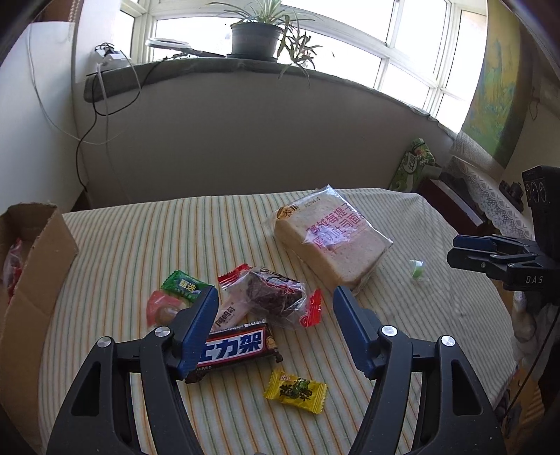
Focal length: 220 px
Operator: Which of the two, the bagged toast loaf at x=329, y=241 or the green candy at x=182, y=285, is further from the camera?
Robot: the bagged toast loaf
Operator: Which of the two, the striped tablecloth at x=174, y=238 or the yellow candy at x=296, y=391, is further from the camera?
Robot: the striped tablecloth
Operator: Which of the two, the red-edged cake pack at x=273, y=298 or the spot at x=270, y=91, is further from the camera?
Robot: the spot at x=270, y=91
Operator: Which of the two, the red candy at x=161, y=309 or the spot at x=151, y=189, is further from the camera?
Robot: the spot at x=151, y=189
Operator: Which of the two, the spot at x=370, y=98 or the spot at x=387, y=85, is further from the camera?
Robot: the spot at x=387, y=85
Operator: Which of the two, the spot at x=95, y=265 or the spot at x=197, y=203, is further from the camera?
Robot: the spot at x=197, y=203
